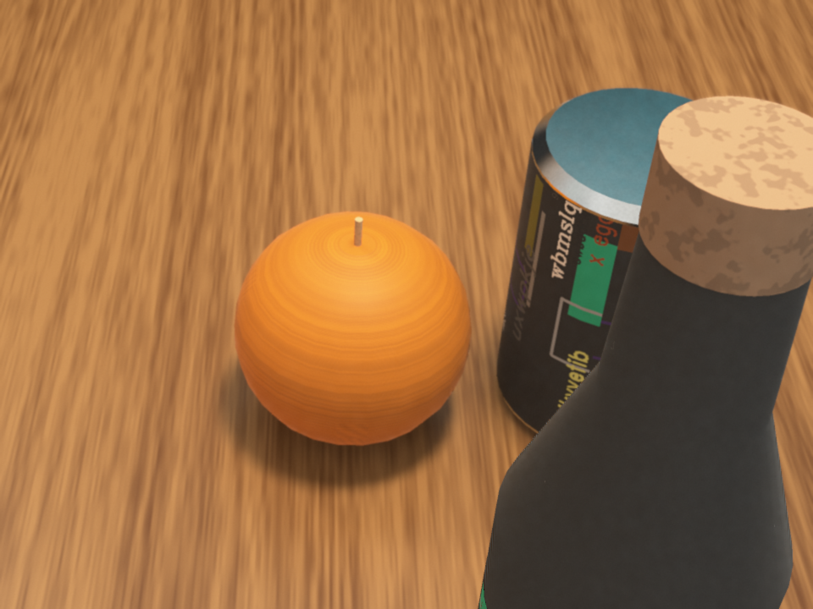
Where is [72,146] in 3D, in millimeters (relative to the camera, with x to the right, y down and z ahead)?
(-148, -70, 579)

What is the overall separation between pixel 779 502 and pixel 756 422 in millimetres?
27

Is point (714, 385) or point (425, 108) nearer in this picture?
point (714, 385)

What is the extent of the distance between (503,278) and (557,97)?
0.14m

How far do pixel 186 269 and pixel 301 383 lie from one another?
126 mm

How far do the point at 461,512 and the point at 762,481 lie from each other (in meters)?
0.21

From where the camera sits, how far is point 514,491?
25.9 centimetres

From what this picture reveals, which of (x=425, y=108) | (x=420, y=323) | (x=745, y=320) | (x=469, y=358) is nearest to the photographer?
(x=745, y=320)

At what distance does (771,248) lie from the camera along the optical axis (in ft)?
0.65

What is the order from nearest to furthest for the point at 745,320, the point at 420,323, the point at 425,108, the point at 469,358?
the point at 745,320 < the point at 420,323 < the point at 469,358 < the point at 425,108

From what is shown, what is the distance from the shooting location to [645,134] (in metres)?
0.42

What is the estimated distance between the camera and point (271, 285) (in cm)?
42.3

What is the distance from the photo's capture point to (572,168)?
403 millimetres

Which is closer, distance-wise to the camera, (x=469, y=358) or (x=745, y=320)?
(x=745, y=320)

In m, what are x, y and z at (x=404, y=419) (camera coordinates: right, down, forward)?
(-0.001, 0.038, 0.429)

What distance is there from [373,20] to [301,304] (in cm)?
30.2

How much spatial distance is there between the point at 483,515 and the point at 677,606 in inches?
8.02

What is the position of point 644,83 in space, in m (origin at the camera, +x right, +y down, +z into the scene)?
(0.118, -0.110, 0.649)

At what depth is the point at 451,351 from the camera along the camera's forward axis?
42.8 centimetres

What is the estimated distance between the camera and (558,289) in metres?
0.42

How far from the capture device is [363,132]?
60.2 cm

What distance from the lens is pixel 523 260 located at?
1.425ft
